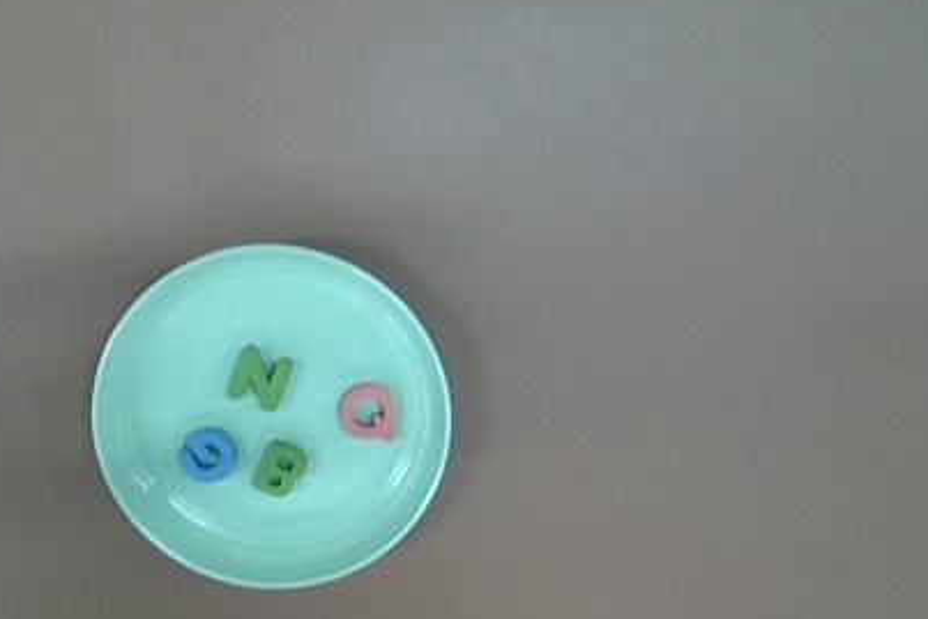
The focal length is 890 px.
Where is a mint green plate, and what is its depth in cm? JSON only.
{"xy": [256, 525], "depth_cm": 53.2}
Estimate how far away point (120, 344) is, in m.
0.481
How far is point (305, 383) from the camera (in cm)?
51.1
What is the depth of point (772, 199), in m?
0.498
